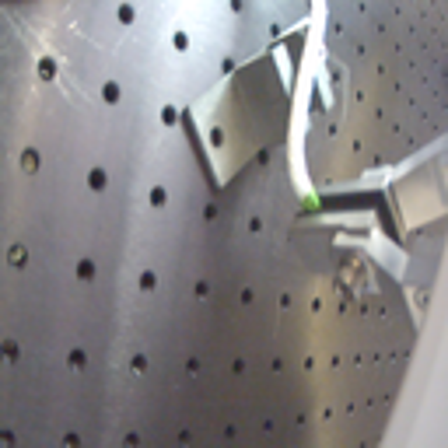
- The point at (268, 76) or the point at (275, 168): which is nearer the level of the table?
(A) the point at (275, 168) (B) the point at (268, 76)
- (A) the point at (275, 168)
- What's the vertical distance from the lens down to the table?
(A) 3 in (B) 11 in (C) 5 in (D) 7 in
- (C) 5 in
